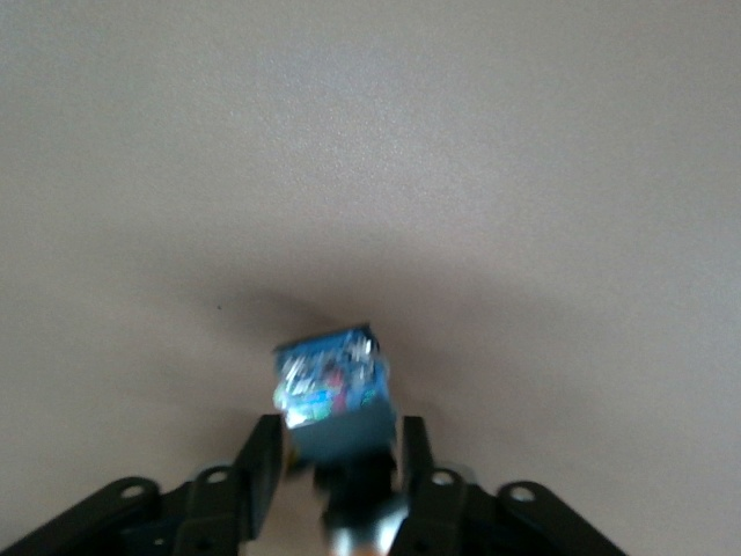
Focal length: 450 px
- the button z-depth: 5.4 inches.
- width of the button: 1.3 inches.
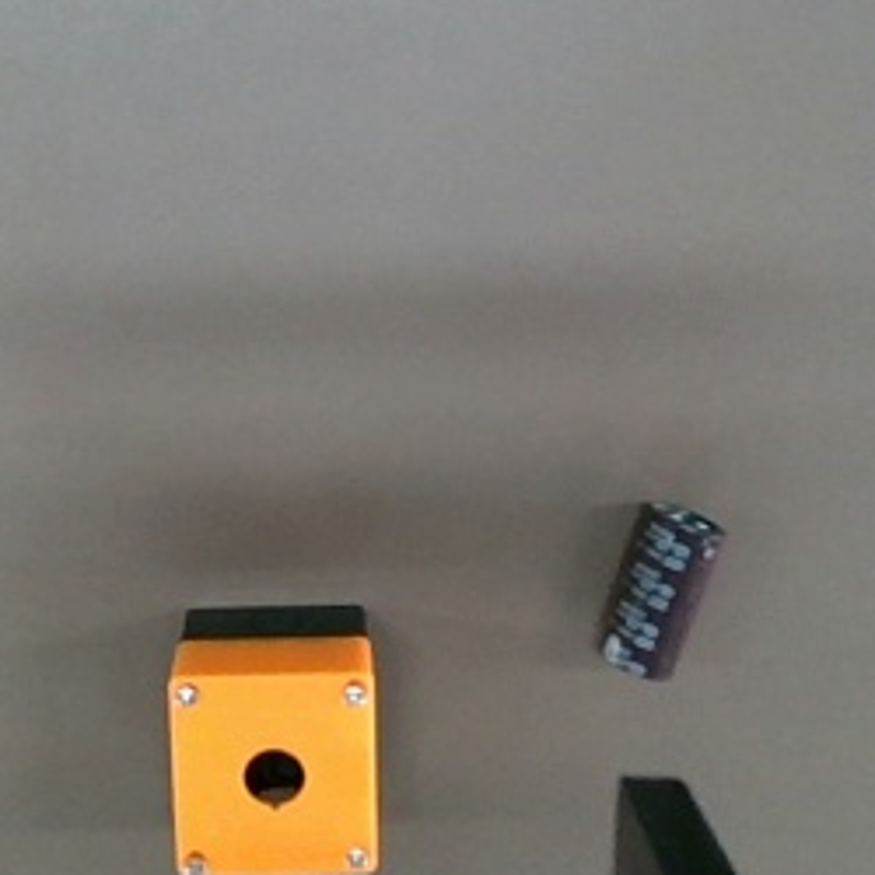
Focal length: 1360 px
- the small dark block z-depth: 19.9 inches.
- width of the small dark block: 1.3 inches.
